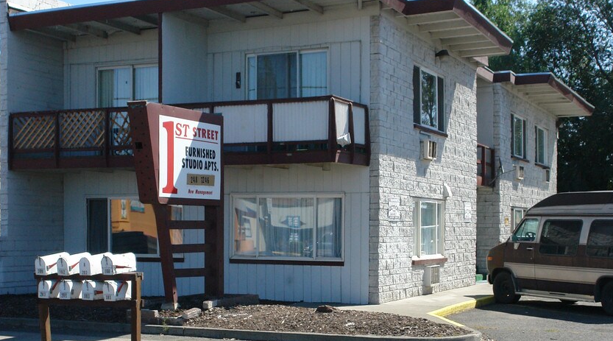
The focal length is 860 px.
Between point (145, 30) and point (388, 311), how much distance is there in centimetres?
864

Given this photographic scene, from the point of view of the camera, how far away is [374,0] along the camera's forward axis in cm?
1695

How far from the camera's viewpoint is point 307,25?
17.9m

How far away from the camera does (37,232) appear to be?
19.4m

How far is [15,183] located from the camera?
19.0 metres

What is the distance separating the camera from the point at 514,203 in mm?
27158

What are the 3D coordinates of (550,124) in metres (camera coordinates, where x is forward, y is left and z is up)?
(32.41, -9.06, 1.73)

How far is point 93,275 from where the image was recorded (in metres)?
11.2

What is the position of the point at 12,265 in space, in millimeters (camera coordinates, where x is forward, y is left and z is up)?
(18638, 6360, -2056)

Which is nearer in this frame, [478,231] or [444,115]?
[444,115]

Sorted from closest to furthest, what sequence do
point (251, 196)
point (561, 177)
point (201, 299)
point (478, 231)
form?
point (201, 299) → point (251, 196) → point (478, 231) → point (561, 177)

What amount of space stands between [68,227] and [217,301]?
674 cm

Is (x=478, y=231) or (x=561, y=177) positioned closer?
(x=478, y=231)

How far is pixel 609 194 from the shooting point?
54.4 ft

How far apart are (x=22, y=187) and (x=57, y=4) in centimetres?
460

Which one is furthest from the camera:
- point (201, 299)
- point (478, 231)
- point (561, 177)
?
point (561, 177)

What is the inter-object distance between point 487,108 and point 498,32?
5912 mm

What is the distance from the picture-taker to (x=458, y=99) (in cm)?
2174

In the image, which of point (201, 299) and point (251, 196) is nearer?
point (201, 299)

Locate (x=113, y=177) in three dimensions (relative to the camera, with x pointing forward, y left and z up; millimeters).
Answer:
(19514, 4375, -151)

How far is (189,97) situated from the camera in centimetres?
1827

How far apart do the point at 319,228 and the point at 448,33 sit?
569cm

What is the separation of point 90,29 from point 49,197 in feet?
13.0
